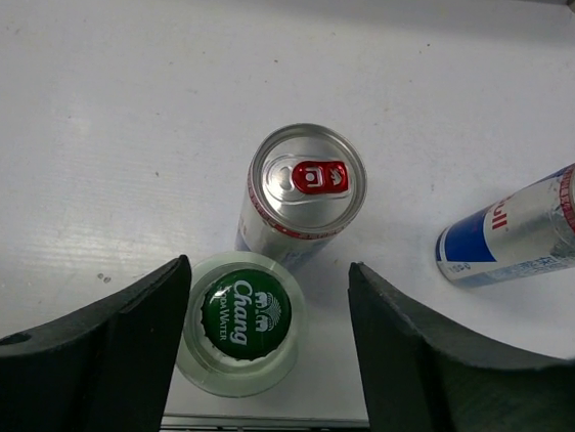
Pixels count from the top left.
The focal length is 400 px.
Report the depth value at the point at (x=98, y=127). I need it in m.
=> The camera is 0.302 m from the point at (x=98, y=127).
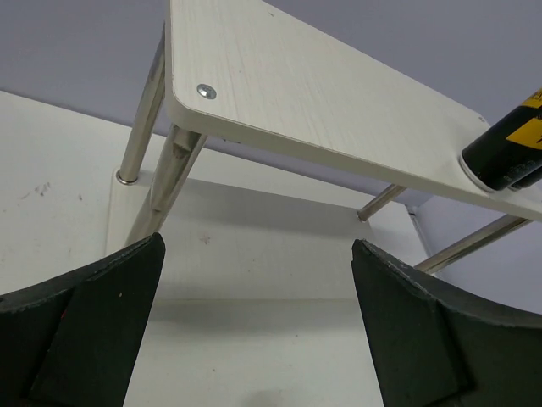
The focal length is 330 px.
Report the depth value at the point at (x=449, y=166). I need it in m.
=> The camera is 0.328 m from the point at (x=449, y=166).
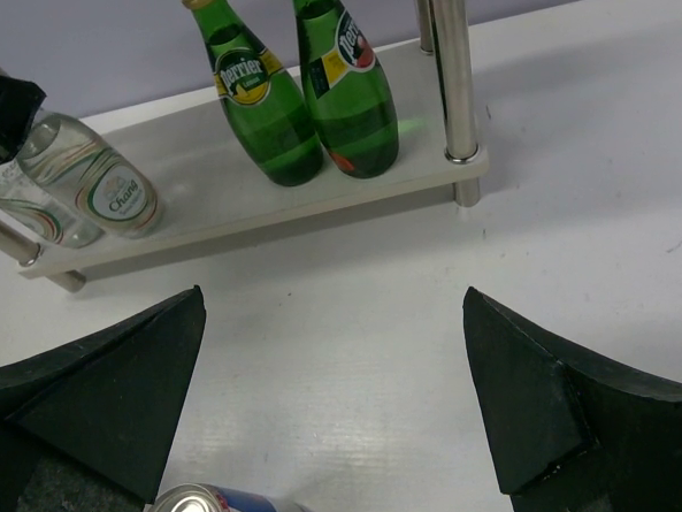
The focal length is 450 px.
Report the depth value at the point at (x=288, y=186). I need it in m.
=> The camera is 0.428 m from the point at (x=288, y=186).
